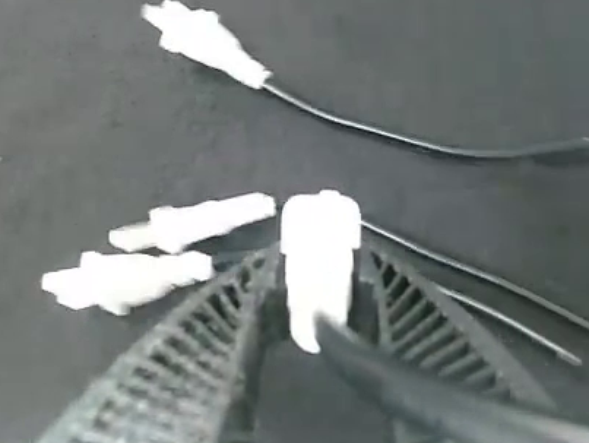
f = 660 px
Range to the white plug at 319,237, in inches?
5.0in
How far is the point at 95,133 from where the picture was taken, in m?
0.268m
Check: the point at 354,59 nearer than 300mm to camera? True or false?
true
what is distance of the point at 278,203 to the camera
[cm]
24.1cm
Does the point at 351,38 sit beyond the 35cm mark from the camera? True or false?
false
